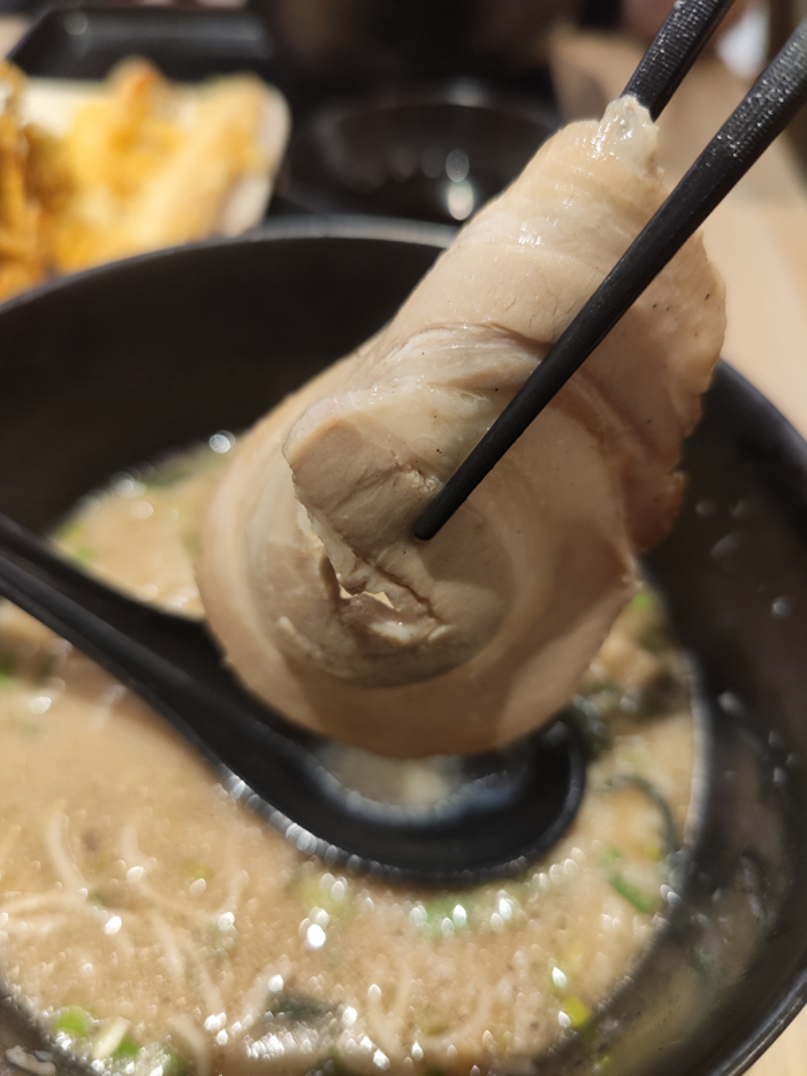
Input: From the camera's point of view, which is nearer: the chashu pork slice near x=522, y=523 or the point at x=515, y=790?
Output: the chashu pork slice near x=522, y=523
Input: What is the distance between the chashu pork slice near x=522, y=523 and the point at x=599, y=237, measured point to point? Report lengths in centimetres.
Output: 4.2 centimetres
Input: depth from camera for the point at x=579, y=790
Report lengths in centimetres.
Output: 19.9 centimetres
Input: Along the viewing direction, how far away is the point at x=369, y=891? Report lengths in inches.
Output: 7.4 inches
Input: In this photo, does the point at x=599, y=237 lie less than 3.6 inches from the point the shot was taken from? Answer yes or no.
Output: no
